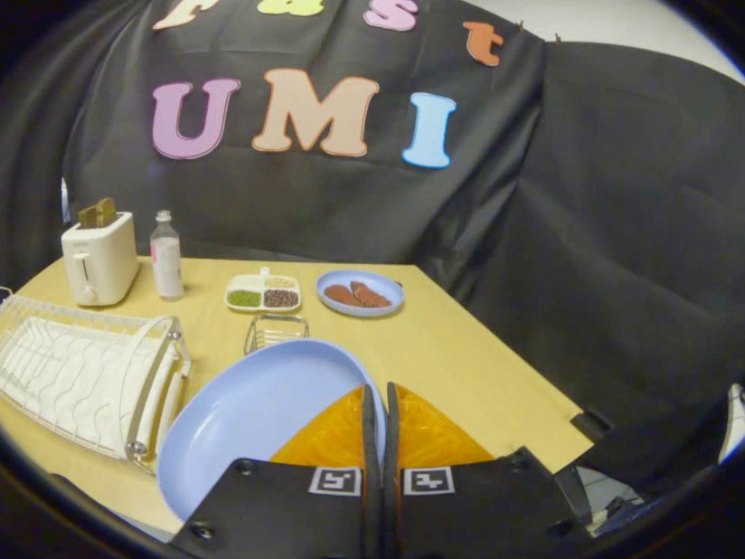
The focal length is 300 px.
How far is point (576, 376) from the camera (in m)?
0.767
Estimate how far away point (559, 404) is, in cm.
38.6
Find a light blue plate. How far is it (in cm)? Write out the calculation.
Position in the image: (384, 285)
Opposite edges: (316, 289), (403, 298)
Size in pixels = sqrt((403 - 316)**2 + (298 - 289)**2) = 87 px
Real size ~ 19.7 cm
Depth = focal length * real size / size in pixels = 300 * 19.7 / 87 = 67.9 cm
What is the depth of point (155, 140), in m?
0.637
